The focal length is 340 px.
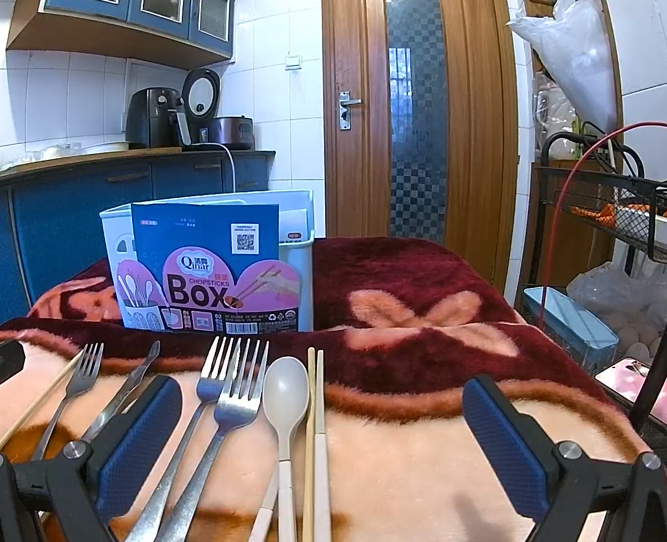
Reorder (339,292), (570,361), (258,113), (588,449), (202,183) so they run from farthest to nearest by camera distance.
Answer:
(258,113) > (202,183) > (339,292) > (570,361) > (588,449)

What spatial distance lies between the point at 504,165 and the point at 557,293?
101.9cm

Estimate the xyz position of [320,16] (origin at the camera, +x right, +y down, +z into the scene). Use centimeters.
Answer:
(-4.6, -121.2, 129.1)

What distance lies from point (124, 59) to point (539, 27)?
1.578m

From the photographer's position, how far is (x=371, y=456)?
5.99 inches

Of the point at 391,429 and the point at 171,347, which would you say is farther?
the point at 171,347

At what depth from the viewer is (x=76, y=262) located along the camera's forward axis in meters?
0.666

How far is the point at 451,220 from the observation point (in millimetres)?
1440

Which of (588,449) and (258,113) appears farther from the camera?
(258,113)

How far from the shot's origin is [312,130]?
1.498 meters

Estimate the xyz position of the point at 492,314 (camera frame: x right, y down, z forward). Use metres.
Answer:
(0.164, 0.044, 0.323)

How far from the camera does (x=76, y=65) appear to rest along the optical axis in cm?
88.9

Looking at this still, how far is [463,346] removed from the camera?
24.9 centimetres

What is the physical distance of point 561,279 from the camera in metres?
0.820

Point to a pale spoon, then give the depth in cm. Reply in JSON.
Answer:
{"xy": [286, 401], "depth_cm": 17.8}

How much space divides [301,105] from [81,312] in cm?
142.3

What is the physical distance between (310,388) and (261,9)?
1857 millimetres

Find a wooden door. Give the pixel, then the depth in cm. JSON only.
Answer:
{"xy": [420, 105], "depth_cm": 131.9}

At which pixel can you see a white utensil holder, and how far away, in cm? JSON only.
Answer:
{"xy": [304, 271], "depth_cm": 27.3}

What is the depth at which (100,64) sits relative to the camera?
997 mm
